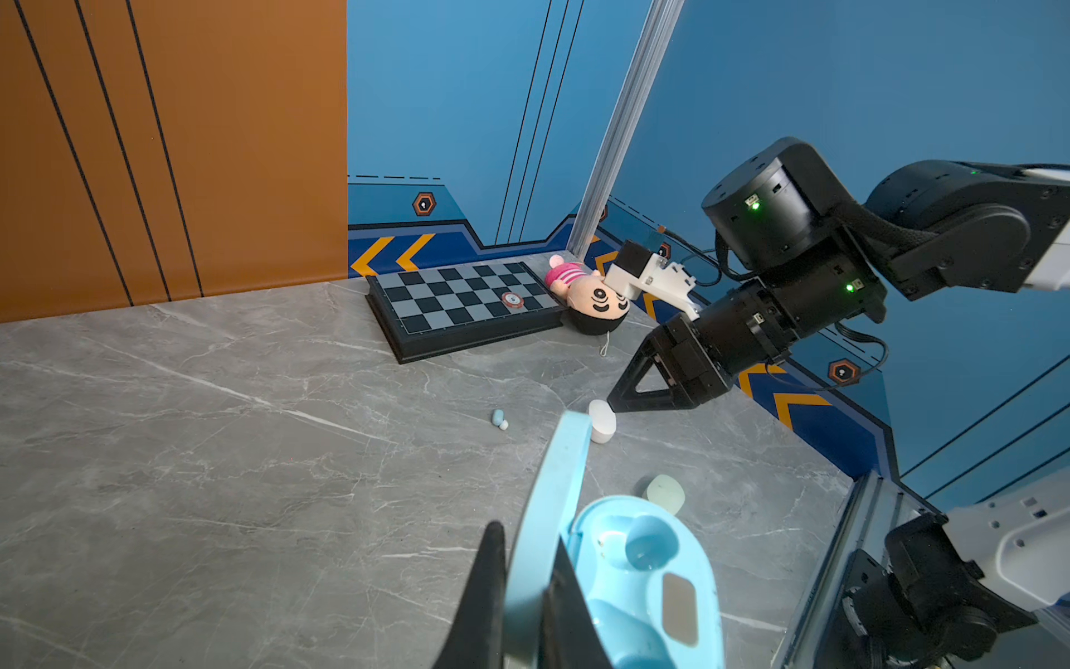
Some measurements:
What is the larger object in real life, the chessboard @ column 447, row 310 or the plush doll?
the chessboard

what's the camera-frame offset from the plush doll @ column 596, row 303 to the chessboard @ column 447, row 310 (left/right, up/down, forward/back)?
247 millimetres to the left, then 15 millimetres down, then 71 millimetres back

